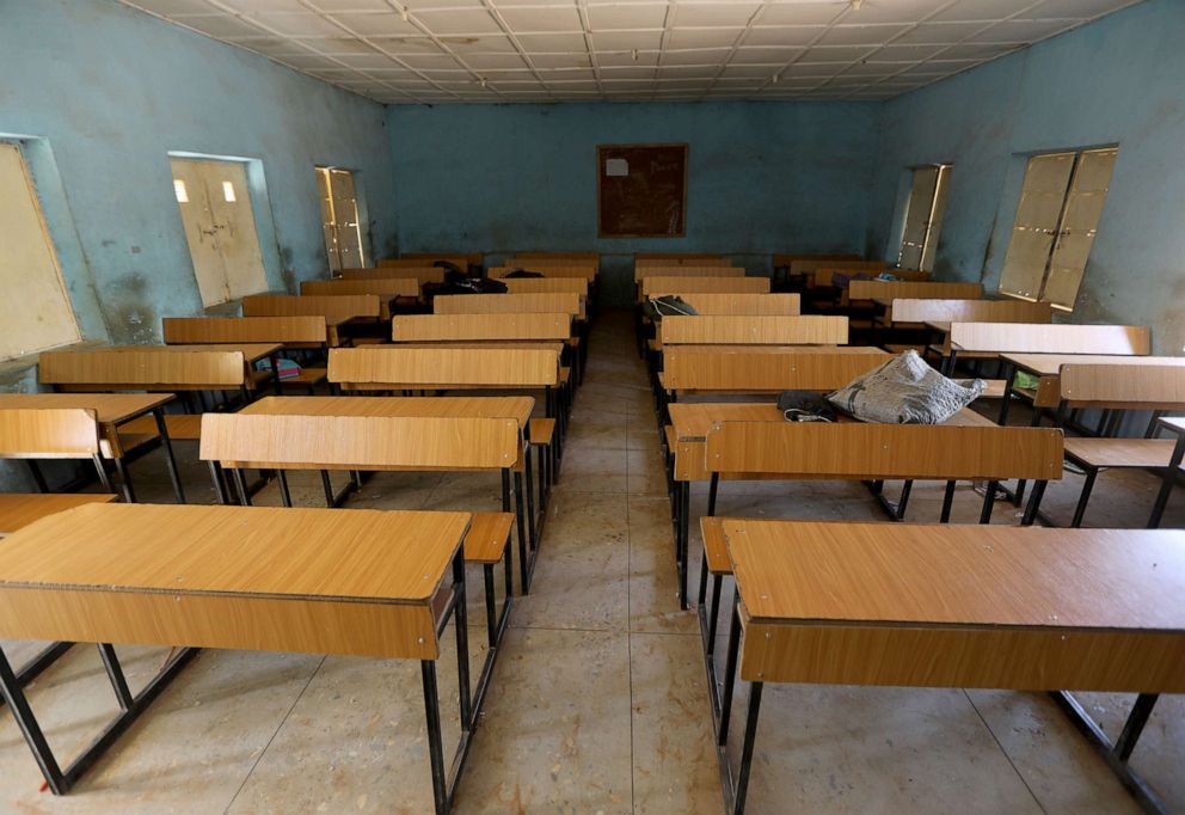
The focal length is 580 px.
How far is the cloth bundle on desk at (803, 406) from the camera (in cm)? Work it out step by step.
Edge pixels: (776, 405), (834, 406)
Physical size ≈ 23.4 cm
Apparent size = √((834 − 776)² + (406 − 405)²) = 58 px
Distance = focal length × physical size ÷ apparent size = 580 × 23.4 ÷ 58 = 234.0 cm
